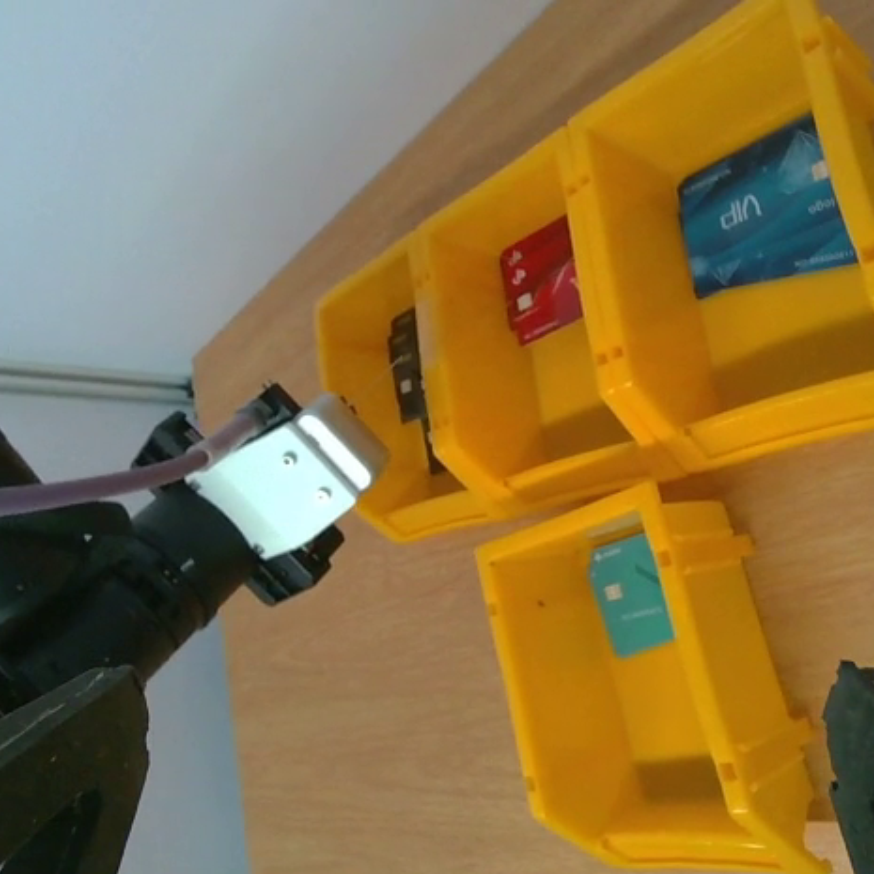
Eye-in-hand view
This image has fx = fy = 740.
As seen in the frame, on which horizontal side of the fingertips is the blue card seen at <767, 207>?
A) right B) left
-> A) right
OK, so which way does the teal card seen at <634, 594> need to be slid to line up with the gripper, left or right in this view?
A) right B) left
-> B) left
Would the gripper's fingertips pass the teal card seen at <634, 594> on a forward move of 61 centimeters?
A) No B) Yes
-> B) Yes
Will moving the gripper forward by 70 centimeters overshoot the blue card seen at <767, 207> at the fingertips?
A) Yes B) No
-> A) Yes
Considering only vertical motion in the image, which direction moves the gripper toward the blue card seen at <767, 207>?
A) down B) up
-> B) up
